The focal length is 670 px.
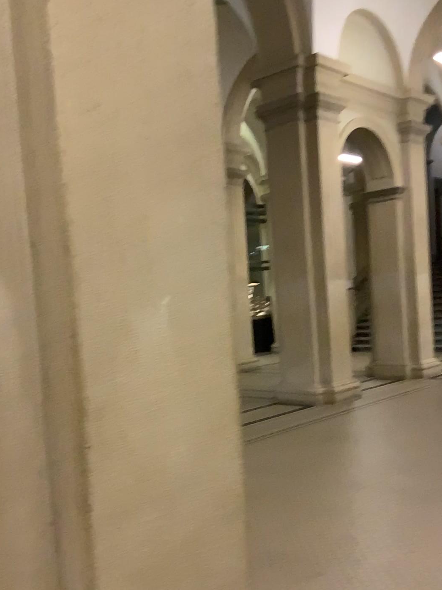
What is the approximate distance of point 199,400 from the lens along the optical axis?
5.76 feet

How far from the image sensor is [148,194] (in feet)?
5.42

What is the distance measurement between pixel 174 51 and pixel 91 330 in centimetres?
76

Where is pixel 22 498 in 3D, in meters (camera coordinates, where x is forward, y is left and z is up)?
(1.51, 0.45, -0.46)

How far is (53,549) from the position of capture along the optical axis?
1.57 m

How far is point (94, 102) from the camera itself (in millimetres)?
1546

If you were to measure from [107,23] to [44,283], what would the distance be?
62 centimetres

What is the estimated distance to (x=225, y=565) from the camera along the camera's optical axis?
179 cm

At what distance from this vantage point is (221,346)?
1831 mm

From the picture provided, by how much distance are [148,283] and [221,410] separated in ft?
1.38

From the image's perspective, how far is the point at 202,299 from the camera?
69.9 inches

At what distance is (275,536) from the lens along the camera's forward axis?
4.13 metres

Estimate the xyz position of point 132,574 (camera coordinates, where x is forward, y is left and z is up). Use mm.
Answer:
(1557, 208, -661)

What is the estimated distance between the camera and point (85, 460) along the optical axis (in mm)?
1493

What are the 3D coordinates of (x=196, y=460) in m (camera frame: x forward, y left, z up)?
(1.73, 0.06, -0.43)

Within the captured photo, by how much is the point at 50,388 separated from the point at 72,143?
554 mm
